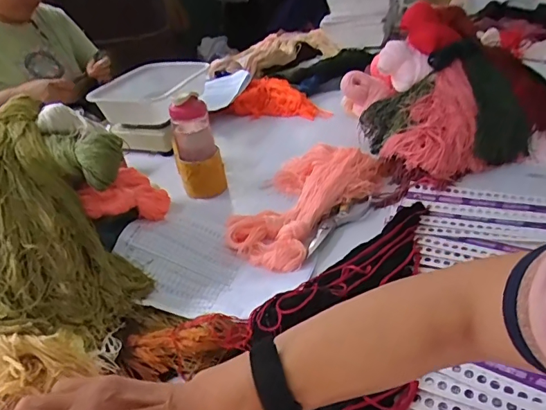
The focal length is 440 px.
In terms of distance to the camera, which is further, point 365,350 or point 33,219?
point 33,219

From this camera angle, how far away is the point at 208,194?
2.985ft

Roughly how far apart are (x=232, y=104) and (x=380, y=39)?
49.58 inches

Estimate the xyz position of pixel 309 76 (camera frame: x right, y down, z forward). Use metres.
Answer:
(0.120, -0.414, 1.429)

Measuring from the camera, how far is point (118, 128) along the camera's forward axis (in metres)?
1.101

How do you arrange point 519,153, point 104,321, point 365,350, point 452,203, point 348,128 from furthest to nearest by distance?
point 348,128, point 519,153, point 452,203, point 104,321, point 365,350

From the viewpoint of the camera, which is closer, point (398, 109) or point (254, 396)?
point (254, 396)

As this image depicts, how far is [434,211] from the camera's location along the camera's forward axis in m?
0.749

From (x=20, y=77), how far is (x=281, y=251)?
3.748 ft

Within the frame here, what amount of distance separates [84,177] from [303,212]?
343mm

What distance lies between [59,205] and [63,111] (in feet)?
0.514

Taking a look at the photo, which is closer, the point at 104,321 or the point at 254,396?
the point at 254,396

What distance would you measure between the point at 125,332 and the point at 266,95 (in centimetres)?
90.7

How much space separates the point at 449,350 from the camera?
1.045 ft

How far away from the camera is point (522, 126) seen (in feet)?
2.928

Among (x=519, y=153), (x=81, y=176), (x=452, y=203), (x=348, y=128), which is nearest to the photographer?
(x=81, y=176)

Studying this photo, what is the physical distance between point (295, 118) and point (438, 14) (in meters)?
0.450

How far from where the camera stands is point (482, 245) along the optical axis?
25.83 inches

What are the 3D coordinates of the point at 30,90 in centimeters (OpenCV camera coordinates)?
(-63.1, -29.9, 120.4)

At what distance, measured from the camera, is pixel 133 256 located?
667 millimetres

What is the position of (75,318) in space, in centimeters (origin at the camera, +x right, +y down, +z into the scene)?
(-23.2, 13.4, 53.9)

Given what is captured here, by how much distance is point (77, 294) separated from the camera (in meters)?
0.563

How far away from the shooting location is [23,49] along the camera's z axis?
138.6cm
